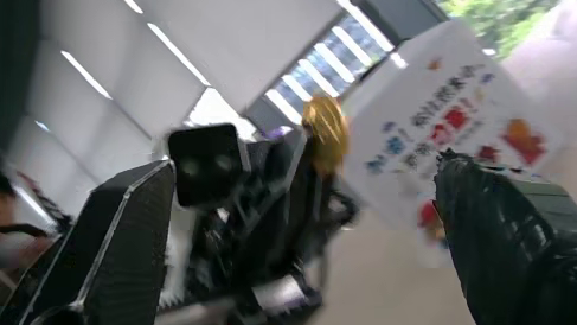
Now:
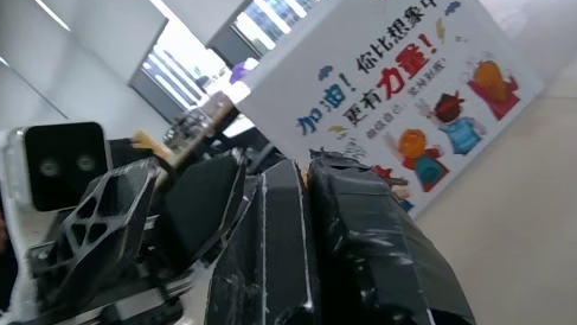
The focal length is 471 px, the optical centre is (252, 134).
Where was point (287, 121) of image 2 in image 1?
[358, 164]
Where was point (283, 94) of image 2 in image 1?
[355, 144]
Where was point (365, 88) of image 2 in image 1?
[420, 140]
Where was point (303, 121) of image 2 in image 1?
[372, 164]
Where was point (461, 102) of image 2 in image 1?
[498, 152]
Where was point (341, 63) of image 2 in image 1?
[401, 120]
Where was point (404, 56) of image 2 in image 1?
[451, 115]
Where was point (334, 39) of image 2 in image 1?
[395, 102]
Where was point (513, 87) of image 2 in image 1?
[540, 140]
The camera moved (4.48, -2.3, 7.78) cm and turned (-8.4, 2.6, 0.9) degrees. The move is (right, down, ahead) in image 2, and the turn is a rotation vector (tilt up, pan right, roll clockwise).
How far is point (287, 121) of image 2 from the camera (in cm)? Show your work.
Match in image 1: (358, 164)
Lens distortion: small
Without the rotation = (358, 164) rotated by (8.4, -2.6, -0.9) degrees = (336, 93)
Disparity in x = 336 - 287 = 49 px
Pixels from centre = 336 - 252 = 84 px
Depth = (focal length * move right - pixels from centre * move ahead) / disparity = (471 * 4.48 - 84 * 7.78) / 49 = (2110.08 - 653.52) / 49 = 1456.56 / 49 = 29.7 cm
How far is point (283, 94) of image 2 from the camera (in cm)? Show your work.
Match in image 1: (355, 144)
Lens distortion: small
Without the rotation = (355, 144) rotated by (8.4, -2.6, -0.9) degrees = (333, 73)
Disparity in x = 333 - 283 = 50 px
Pixels from centre = 333 - 252 = 81 px
Depth = (focal length * move right - pixels from centre * move ahead) / disparity = (471 * 4.48 - 81 * 7.78) / 50 = (2110.08 - 630.18) / 50 = 1479.9 / 50 = 29.6 cm
